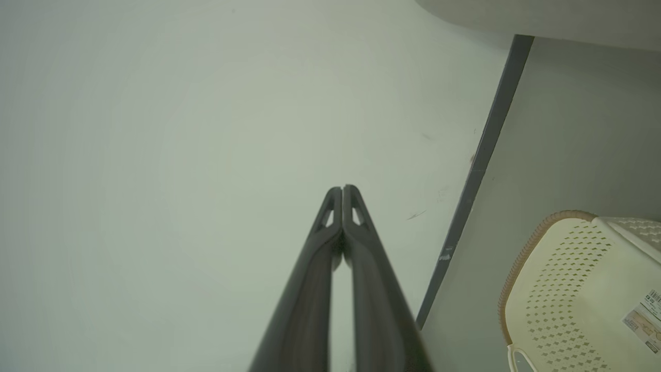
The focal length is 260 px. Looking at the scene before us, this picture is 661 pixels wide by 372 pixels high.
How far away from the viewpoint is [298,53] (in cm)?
45.4

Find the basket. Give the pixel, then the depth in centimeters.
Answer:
(578, 289), 40.5 centimeters

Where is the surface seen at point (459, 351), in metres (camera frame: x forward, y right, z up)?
(0.819, 0.421, -0.543)

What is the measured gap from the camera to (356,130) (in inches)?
21.88

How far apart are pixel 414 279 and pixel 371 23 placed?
0.826m

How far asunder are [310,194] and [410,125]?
0.941 ft

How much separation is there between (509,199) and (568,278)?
8.59 inches

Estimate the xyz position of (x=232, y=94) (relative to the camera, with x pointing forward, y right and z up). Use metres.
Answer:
(0.480, -0.186, 0.171)

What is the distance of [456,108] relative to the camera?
21.66 inches

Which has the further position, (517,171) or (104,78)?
(517,171)

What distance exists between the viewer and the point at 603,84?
1.202 ft

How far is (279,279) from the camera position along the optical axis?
83.5 cm

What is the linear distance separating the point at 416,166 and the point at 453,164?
3.75 inches

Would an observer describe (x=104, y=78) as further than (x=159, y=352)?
No

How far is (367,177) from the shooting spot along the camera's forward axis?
2.086 ft

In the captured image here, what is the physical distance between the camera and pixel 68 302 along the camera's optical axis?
0.752 metres

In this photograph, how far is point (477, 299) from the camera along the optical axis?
0.716m

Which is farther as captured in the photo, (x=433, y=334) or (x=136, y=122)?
(x=433, y=334)
